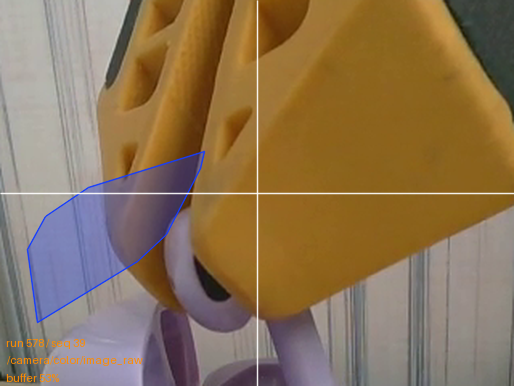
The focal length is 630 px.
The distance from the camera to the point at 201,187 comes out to 0.071 meters.
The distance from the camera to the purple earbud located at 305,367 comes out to 0.077 meters.
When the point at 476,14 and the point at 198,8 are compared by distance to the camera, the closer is the point at 476,14.
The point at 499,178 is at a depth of 0.070 meters.
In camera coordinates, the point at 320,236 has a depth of 0.069 meters.
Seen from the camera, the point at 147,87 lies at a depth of 0.097 meters.
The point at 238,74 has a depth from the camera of 0.073 meters.
